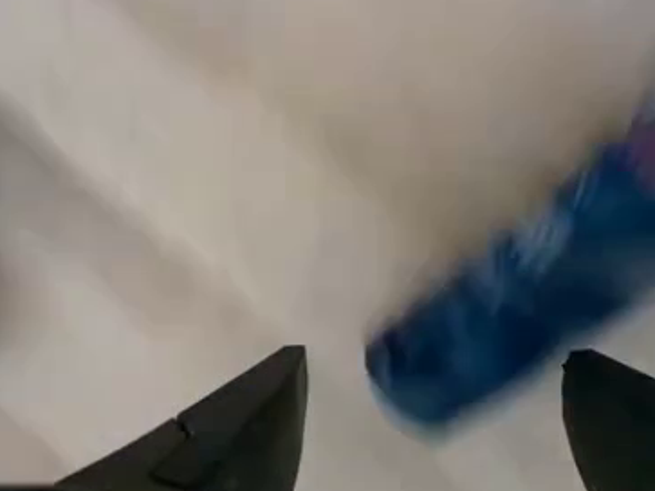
Q1. From where this photo was taken, how far away is the dark blue tube seen at (641,194)? Use a full sentence.
A1. The z-distance from the camera to the dark blue tube seen at (641,194) is 9.3 cm.

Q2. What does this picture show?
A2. It shows a blurred, dark blue, elongated object on a pale surface, seen from just behind a gripper's two dark fingers.

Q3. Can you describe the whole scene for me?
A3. A blurry dark blue object, with a hint of purple at the right edge of the view, lies on a pale, creased surface that looks like cloth. Two dark gripper fingers reach in from the bottom of the picture, one on the left and one on the right.

Q4. Please tell me the depth of pixel (150,305) as seen from the camera. Tell me briefly.
A4. The image puts pixel (150,305) at a depth of 17.0 cm.

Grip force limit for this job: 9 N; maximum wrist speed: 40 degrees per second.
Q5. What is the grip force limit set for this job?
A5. 9 N

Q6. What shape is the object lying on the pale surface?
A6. Long and narrow, like a tube

Q7. Pixel (82,358) is how far from the camera? Tell me briefly.
A7. In camera coordinates, pixel (82,358) has a depth of 18.4 cm.

